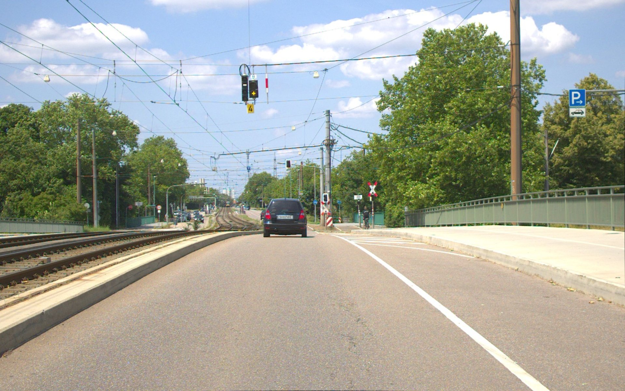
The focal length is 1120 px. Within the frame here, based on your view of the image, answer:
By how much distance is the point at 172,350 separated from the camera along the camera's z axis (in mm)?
10161

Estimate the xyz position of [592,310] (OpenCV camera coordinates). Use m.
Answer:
(3.42, 1.43, 13.51)

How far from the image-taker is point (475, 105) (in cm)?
7591

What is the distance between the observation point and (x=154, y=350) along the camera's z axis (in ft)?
32.9

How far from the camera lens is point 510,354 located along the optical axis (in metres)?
9.96

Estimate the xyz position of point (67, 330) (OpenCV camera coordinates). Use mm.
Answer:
(-2512, 1423, 11536)

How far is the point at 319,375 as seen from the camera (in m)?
8.81

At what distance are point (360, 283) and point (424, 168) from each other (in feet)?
198

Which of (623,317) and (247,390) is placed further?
(623,317)

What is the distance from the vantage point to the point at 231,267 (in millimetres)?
20994

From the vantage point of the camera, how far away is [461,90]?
7665 cm

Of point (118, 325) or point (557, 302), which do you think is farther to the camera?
point (557, 302)

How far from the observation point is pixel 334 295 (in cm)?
1564

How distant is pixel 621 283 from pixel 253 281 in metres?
5.90

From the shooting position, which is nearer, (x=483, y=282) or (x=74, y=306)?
(x=74, y=306)

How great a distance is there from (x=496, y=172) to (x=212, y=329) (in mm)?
64134

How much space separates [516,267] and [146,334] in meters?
11.3

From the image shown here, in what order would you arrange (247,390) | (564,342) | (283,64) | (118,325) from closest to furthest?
(247,390) → (564,342) → (118,325) → (283,64)

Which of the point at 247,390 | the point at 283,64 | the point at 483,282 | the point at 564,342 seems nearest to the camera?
the point at 247,390

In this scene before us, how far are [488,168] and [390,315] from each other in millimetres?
62591

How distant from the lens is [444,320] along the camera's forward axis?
41.1 feet

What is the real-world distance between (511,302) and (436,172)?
6299 cm

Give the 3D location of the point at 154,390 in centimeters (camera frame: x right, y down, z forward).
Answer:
(-114, 144, 814)
